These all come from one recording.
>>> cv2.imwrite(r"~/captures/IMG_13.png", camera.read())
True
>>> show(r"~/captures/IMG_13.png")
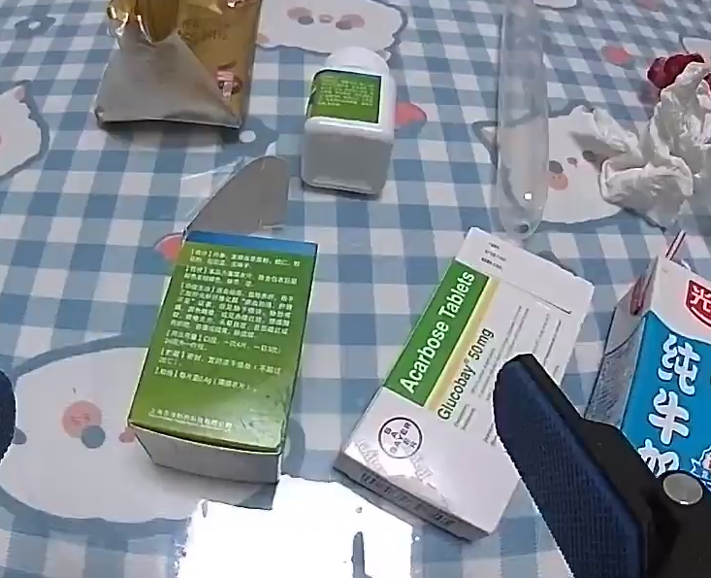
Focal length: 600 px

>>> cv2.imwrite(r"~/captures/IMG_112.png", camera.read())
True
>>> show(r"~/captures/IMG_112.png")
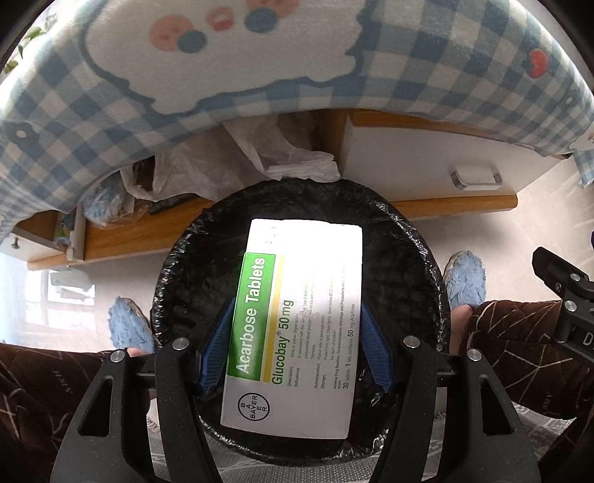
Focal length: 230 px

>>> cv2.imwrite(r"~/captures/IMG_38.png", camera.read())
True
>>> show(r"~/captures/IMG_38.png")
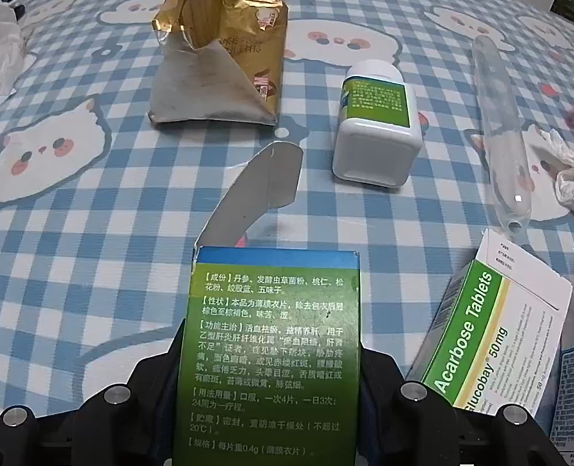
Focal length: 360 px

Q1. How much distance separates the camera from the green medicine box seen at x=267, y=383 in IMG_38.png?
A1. 8.3 cm

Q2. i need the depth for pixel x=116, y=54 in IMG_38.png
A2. 25.0 cm

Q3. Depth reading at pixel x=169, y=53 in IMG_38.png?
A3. 14.8 cm

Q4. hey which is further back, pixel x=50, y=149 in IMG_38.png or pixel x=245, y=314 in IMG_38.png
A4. pixel x=50, y=149 in IMG_38.png

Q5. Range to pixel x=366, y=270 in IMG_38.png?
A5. 16.5 cm

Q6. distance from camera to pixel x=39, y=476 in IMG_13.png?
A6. 19.5 cm

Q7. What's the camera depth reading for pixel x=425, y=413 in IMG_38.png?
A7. 6.9 cm

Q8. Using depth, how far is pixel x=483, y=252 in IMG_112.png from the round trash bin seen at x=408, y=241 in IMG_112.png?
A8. 43.5 cm

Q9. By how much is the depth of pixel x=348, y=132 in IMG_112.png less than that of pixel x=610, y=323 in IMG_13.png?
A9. 9.6 cm

